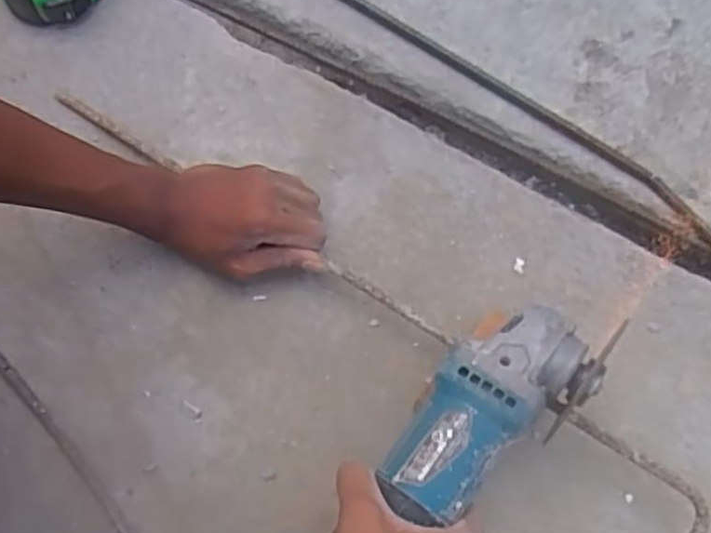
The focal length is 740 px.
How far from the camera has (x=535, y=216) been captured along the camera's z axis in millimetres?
604

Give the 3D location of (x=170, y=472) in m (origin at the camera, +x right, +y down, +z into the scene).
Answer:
(-0.133, 0.148, 0.517)

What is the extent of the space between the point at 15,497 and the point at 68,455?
4.4 cm

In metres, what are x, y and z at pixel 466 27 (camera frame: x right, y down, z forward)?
(0.094, -0.203, 0.646)

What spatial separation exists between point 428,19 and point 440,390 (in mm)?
352

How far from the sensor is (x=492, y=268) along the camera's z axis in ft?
1.917

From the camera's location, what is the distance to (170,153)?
591mm

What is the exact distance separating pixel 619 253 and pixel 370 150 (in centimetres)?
21.3

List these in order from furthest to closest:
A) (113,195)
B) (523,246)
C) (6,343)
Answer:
(523,246) > (6,343) > (113,195)

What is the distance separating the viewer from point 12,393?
20.73 inches

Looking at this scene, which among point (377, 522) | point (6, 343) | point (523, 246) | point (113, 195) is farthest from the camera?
point (523, 246)

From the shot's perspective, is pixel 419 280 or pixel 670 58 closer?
pixel 419 280

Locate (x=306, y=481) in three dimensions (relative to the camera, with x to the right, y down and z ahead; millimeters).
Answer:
(-35, 154, 518)

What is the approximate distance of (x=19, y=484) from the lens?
1.645ft

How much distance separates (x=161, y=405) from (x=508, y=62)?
1.312 ft

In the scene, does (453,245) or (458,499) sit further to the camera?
(453,245)

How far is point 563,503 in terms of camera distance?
525 millimetres

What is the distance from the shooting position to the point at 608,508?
52.6cm

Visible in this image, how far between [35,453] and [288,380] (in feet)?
0.623

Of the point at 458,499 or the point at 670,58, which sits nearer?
the point at 458,499

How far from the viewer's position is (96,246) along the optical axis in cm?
56.8

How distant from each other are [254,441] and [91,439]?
11.9cm

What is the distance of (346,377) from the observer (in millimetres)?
549
